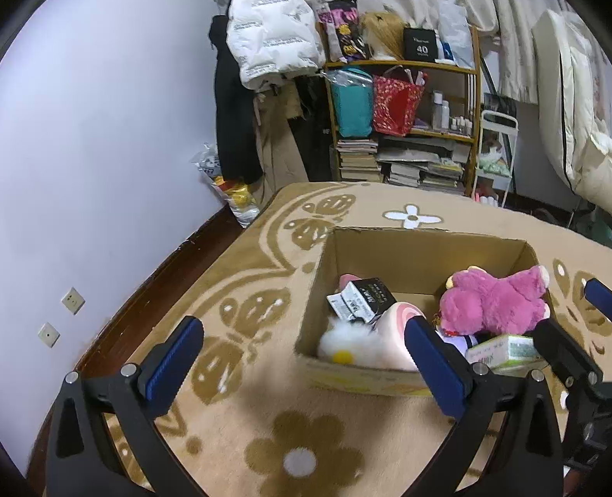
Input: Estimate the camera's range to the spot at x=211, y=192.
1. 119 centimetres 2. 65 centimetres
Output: 1. 119 centimetres
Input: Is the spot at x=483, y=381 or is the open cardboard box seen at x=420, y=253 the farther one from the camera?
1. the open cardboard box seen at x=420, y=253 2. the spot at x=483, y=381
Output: 1. the open cardboard box seen at x=420, y=253
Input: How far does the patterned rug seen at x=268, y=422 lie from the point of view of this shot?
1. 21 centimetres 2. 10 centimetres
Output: 1. 21 centimetres
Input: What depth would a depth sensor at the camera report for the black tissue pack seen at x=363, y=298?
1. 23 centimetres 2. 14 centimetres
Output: 1. 23 centimetres
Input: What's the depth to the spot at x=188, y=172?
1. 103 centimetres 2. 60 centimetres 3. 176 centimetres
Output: 1. 103 centimetres
